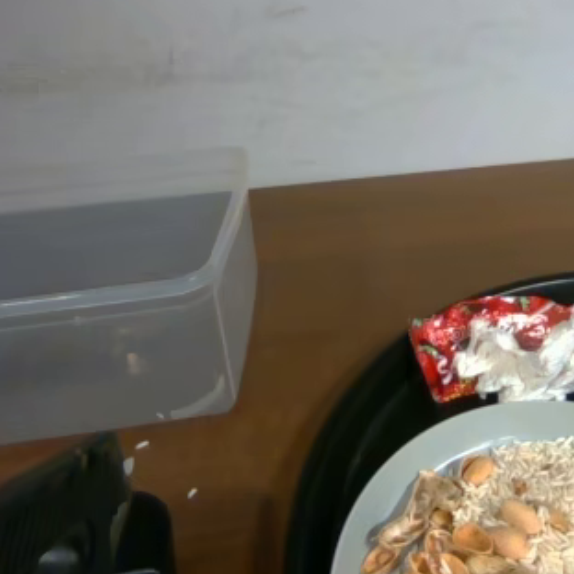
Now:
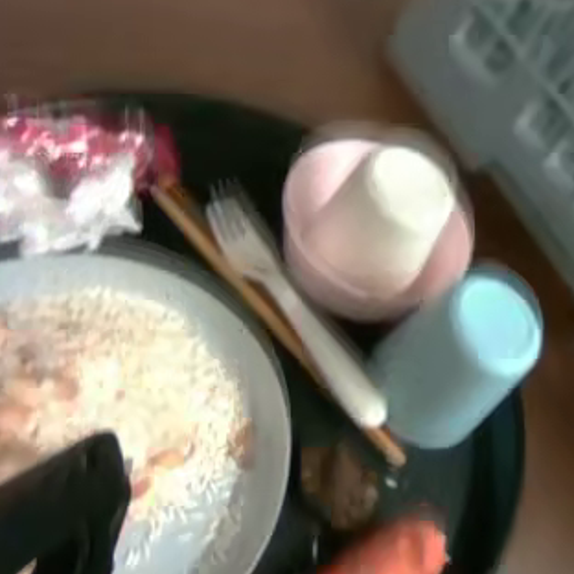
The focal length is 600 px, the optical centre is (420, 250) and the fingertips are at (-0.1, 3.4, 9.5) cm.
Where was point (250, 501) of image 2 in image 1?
out of view
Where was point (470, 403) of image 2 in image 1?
out of view
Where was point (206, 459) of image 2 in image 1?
out of view
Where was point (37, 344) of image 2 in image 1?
[526, 480]
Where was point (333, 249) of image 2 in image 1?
out of view
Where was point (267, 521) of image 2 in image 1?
out of view
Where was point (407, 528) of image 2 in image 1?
out of view
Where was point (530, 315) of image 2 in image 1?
out of view
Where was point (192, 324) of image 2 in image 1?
out of view
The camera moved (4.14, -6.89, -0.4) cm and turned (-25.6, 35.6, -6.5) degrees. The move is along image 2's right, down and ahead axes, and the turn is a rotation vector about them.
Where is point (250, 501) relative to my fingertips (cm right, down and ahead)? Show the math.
Match in image 1: out of view, so can't triangulate
Depth by eye ≈ 28.0 cm
Right of the camera = (x - centre x) × depth / focal length = (250 - 420) × 28.0 / 600 = -7.9 cm
Down from the camera = (y - centre y) × depth / focal length = (501 - 250) × 28.0 / 600 = 11.7 cm
Offset = (right, down, depth) - fingertips = (-7.9, 11.7, 28.0) - (-0.1, 3.4, 9.5) = (-7.8, 8.3, 18.5) cm
If I closed now, would that point be between the fingertips? no
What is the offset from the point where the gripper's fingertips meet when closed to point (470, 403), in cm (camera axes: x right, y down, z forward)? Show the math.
Match in image 1: out of view, so can't triangulate
Depth by eye ≈ 30.7 cm
Right of the camera = (x - centre x) × depth / focal length = (470 - 420) × 30.7 / 600 = 2.6 cm
Down from the camera = (y - centre y) × depth / focal length = (403 - 250) × 30.7 / 600 = 7.8 cm
Offset = (right, down, depth) - fingertips = (2.6, 7.8, 30.7) - (-0.1, 3.4, 9.5) = (2.7, 4.4, 21.2) cm
If I closed now, would that point be between the fingertips? no
